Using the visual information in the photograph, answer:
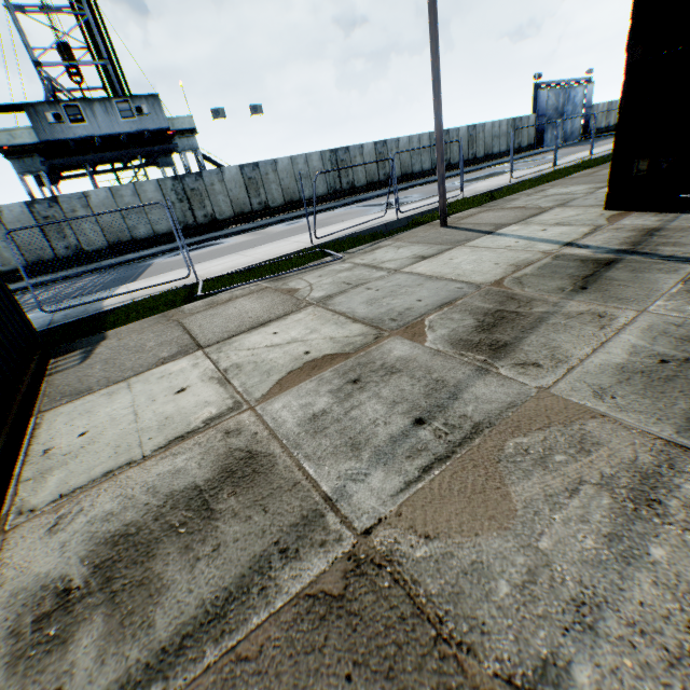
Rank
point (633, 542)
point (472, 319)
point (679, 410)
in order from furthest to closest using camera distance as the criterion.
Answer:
point (472, 319)
point (679, 410)
point (633, 542)

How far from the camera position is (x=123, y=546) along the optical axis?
237cm

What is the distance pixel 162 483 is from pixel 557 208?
10916mm

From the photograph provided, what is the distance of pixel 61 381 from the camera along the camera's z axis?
5.11 m

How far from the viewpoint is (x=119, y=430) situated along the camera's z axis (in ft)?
12.0

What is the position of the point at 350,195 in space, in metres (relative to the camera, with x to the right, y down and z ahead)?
(0.46, -11.52, 26.61)

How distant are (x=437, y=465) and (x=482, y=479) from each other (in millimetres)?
312

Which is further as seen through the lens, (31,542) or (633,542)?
(31,542)

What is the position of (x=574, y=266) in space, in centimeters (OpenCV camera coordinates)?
(359, -122, 540)

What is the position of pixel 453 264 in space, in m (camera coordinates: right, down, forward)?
(2.09, -1.55, 6.64)

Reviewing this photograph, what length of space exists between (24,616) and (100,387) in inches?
123

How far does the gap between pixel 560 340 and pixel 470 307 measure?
1.33 metres

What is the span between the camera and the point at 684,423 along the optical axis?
2.42 meters

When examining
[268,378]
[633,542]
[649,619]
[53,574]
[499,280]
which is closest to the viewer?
[649,619]

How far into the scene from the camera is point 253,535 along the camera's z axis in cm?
226

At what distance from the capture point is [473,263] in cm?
647

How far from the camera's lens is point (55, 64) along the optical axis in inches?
830

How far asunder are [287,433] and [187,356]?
2.74m

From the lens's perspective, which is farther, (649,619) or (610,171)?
(610,171)

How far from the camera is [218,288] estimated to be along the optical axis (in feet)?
28.0

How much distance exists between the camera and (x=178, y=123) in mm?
23266

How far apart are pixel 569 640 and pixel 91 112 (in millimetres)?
28112

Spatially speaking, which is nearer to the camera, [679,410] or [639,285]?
[679,410]
